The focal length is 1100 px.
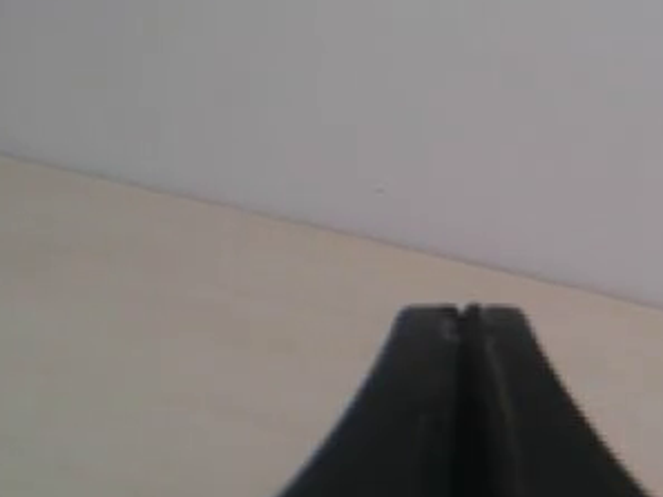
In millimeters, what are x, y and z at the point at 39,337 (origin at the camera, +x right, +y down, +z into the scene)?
(-138, 40, 560)

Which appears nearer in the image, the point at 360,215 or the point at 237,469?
the point at 237,469

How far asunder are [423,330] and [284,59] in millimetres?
567

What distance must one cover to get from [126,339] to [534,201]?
26.3 centimetres

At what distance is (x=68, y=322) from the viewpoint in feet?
1.887

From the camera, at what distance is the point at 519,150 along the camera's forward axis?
66.7cm

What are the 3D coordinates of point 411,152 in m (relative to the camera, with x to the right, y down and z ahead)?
(0.049, -0.059, 0.679)

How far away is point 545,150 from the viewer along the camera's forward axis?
2.177 ft

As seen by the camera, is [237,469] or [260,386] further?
[260,386]

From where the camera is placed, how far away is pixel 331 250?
69.3 centimetres

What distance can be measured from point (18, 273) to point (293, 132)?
0.178 m

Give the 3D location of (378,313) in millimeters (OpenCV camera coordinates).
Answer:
(27, 36, 635)

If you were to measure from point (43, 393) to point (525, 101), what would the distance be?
0.311 meters

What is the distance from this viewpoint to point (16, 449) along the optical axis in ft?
1.602

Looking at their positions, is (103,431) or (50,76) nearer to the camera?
(103,431)

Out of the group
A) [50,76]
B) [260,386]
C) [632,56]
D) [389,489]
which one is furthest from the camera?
[50,76]

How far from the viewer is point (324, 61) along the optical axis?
2.160 ft

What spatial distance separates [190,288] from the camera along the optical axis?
624 mm

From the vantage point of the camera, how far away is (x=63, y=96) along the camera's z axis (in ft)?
2.293

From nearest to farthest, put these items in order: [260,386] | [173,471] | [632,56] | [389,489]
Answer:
[389,489] < [173,471] < [260,386] < [632,56]

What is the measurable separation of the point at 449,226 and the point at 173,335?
0.203 meters

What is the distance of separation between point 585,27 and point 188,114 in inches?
9.85

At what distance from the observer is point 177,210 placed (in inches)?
27.76
